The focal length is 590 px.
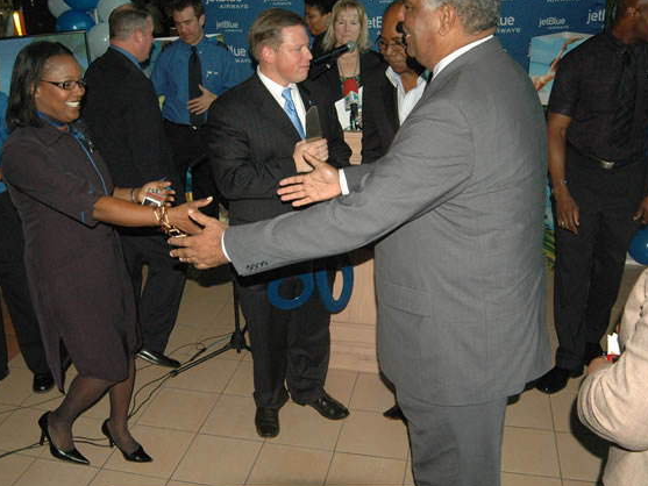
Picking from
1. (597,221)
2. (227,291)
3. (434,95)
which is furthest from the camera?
(227,291)

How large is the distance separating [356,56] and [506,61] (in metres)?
2.62

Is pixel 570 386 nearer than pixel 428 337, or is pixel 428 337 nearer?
pixel 428 337

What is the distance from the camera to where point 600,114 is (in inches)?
120

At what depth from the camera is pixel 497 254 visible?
5.63ft

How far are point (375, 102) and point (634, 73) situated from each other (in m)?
1.34

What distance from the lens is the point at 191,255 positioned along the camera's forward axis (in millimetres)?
2052

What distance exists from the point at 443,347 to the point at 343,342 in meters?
1.79

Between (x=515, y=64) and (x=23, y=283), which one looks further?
(x=23, y=283)

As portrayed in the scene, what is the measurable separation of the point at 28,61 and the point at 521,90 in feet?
6.11

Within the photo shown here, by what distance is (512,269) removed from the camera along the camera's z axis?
1760 millimetres

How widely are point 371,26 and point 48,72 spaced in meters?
4.67

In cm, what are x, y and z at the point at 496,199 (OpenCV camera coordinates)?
(48, -12, 166)

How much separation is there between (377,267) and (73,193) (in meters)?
1.21

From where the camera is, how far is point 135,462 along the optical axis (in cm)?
289

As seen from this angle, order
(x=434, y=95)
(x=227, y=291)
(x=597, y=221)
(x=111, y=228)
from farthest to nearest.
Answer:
(x=227, y=291) → (x=597, y=221) → (x=111, y=228) → (x=434, y=95)

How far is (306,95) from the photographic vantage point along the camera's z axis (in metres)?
2.90

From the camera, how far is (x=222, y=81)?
506cm

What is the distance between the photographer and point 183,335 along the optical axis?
4082mm

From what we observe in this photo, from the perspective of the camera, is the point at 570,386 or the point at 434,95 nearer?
the point at 434,95

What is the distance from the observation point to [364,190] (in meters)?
1.66

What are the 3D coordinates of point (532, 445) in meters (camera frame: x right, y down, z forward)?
(1.02, 1.00, 2.93)

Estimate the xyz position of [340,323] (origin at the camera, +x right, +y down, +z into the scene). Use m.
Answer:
(0.10, 0.48, 3.53)
